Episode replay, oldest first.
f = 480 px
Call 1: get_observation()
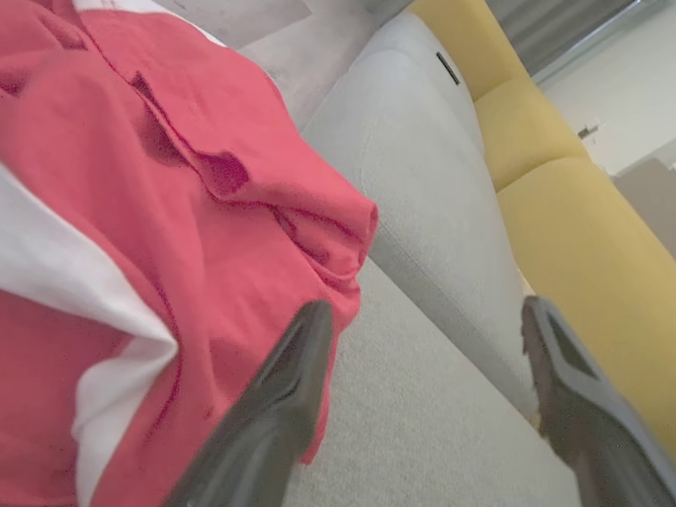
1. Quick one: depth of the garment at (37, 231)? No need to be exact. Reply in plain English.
Looks like 0.12 m.
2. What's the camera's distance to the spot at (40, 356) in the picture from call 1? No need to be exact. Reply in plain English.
Depth: 0.14 m.
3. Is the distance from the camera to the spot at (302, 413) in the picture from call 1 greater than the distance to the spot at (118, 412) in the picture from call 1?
nope
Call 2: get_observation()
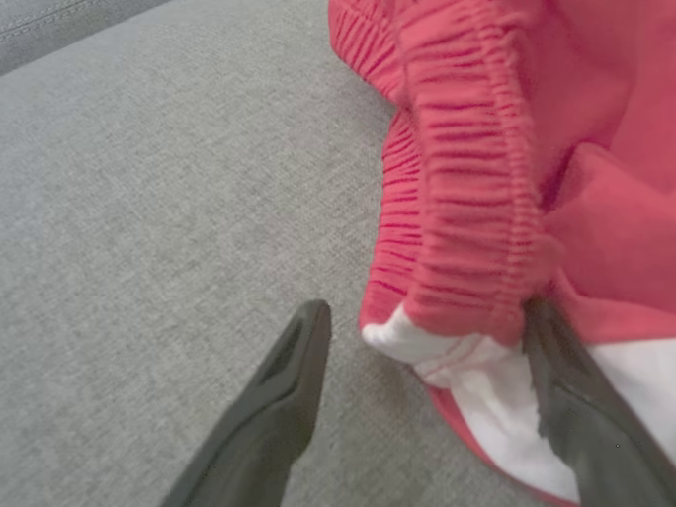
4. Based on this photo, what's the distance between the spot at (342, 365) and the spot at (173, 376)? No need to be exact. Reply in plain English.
Best guess: 0.04 m.
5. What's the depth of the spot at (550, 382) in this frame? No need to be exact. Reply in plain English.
It's about 0.08 m away.
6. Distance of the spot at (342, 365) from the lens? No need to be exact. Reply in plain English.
The camera is 0.11 m from the spot at (342, 365).
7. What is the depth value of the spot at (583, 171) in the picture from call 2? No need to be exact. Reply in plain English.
Roughly 0.10 m from the viewpoint.
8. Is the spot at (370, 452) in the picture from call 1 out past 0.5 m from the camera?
nope
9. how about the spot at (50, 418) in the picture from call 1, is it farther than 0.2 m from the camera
nope
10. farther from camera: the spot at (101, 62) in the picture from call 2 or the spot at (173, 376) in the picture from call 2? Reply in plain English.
Probably the spot at (101, 62) in the picture from call 2.
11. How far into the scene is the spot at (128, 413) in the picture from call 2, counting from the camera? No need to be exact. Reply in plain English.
About 0.11 m.
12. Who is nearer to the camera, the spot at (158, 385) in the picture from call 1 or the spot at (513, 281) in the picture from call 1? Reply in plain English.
It looks like the spot at (158, 385) in the picture from call 1 is nearer.
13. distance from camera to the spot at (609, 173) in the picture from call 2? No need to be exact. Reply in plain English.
Approximately 0.10 m.
